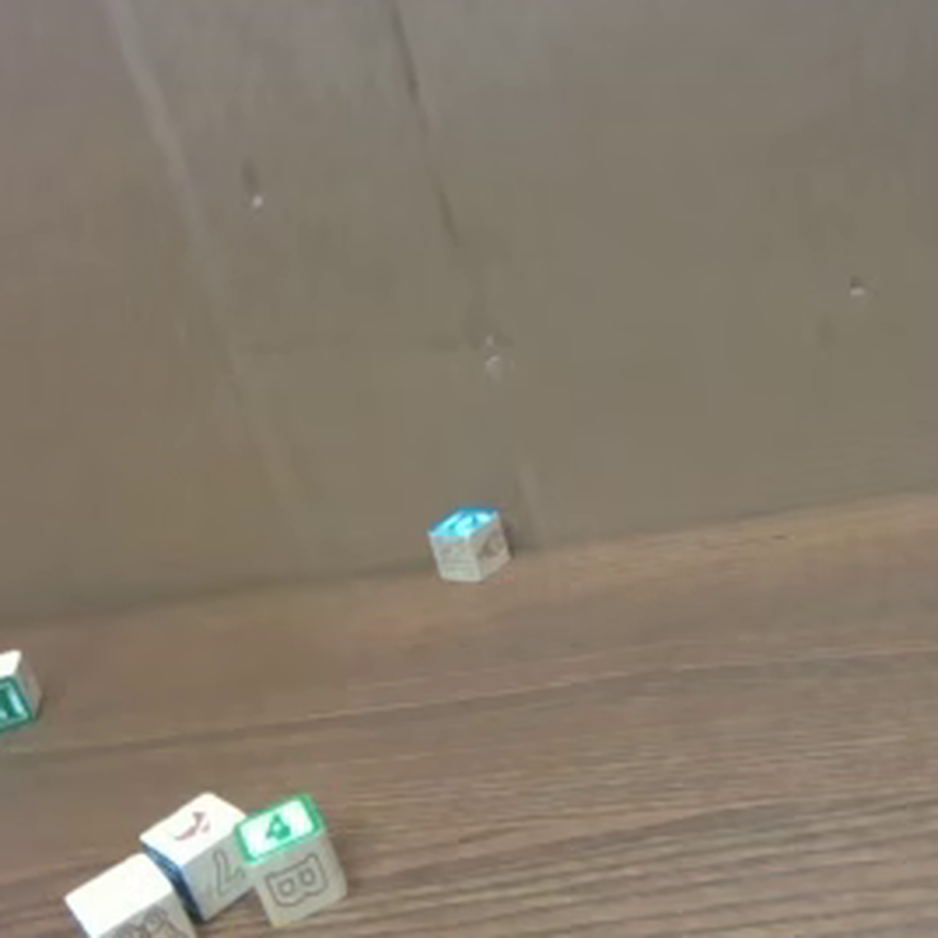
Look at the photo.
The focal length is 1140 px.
Tell me the width of the number block at (285, 845) in the real world. Use millimetres.
Answer:
~28 mm
What's the z-distance of the number block at (285, 845) from the camera in millimetres?
Answer:
~396 mm
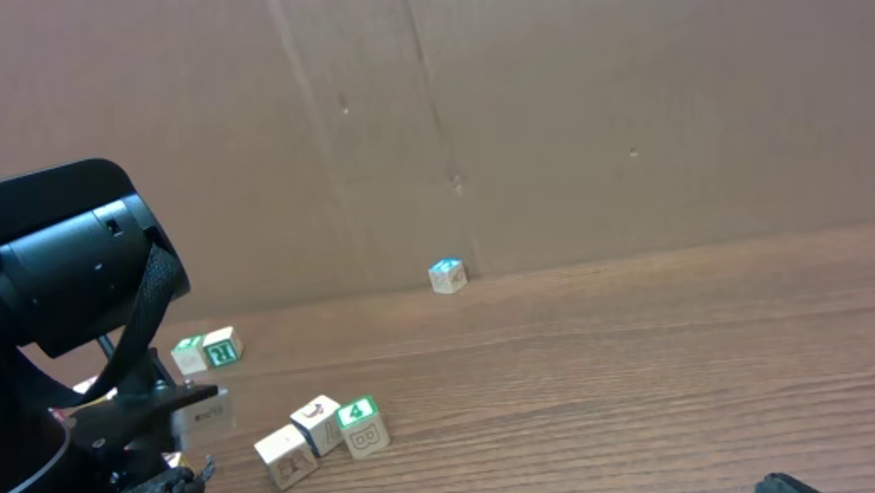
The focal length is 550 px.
What's the z-distance of the number block at (359, 420) from the camera in millimetres?
Answer:
~395 mm
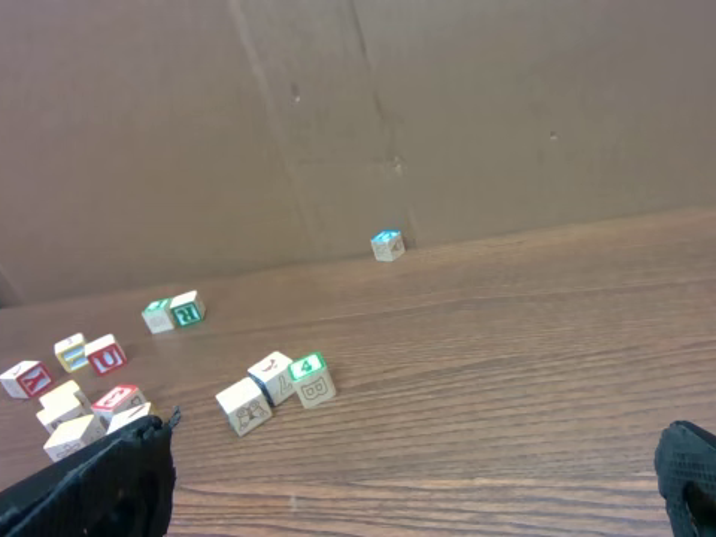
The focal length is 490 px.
What's the z-distance of the number block at (309, 375) from the camera in millimetres?
Answer:
~395 mm
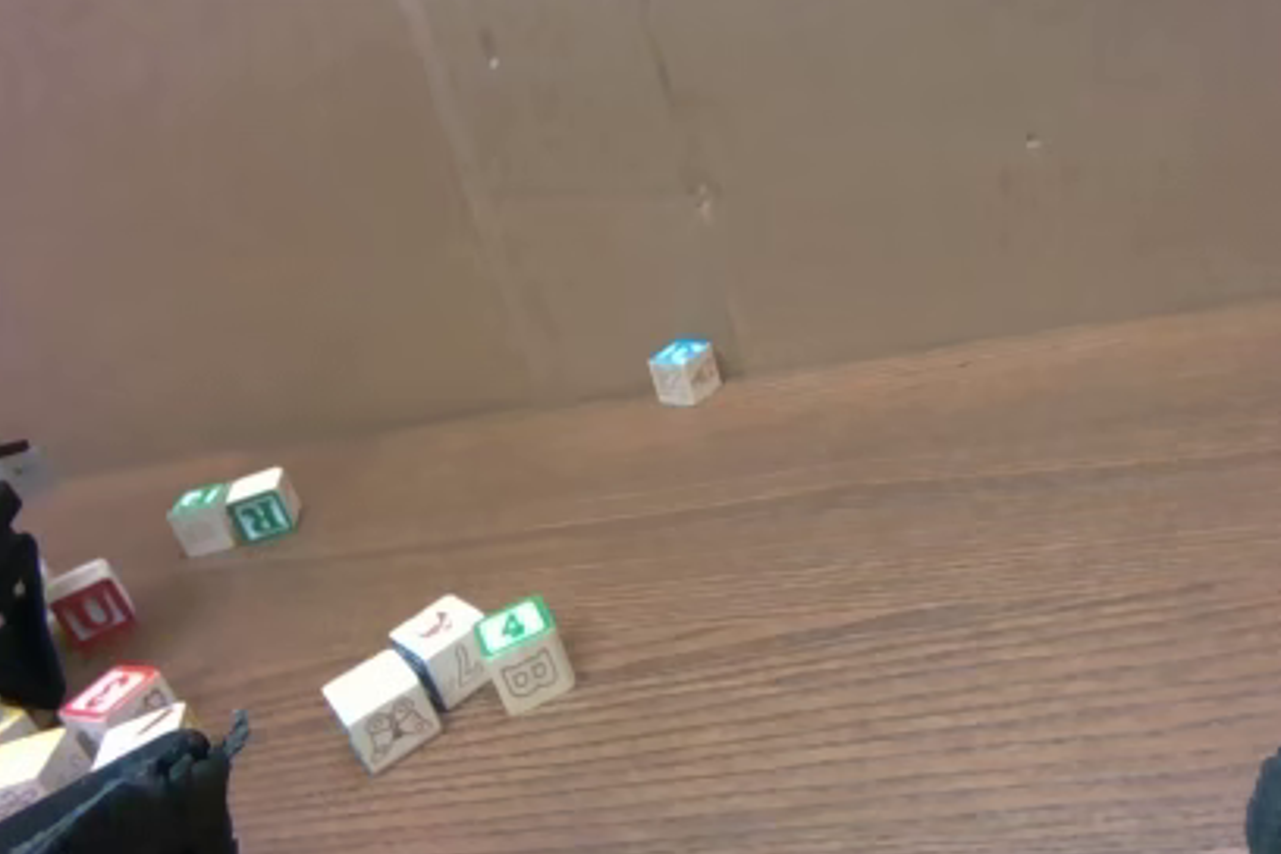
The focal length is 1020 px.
What's the z-distance of the number block at (519, 642) from the camera in millimetres?
Answer:
~396 mm
